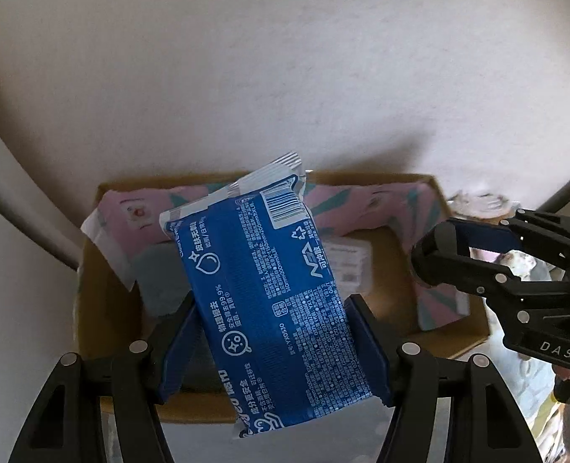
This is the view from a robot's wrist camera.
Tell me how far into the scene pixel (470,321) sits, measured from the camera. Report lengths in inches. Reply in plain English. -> Measured from the camera, pixel (470,321) is 8.0 in away.
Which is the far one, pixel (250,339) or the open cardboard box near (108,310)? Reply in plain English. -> Of pixel (250,339) and the open cardboard box near (108,310), the camera is farther from the open cardboard box near (108,310).
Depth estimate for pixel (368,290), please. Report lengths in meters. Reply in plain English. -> Looking through the camera, pixel (368,290) is about 0.283 m away.
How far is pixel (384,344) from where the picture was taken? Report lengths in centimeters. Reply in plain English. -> Looking through the camera, pixel (384,344) is about 7.6 cm away.
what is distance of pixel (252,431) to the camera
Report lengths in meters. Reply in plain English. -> The distance from the camera to pixel (252,431) is 0.084 m.
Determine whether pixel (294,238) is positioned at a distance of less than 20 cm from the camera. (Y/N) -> Y
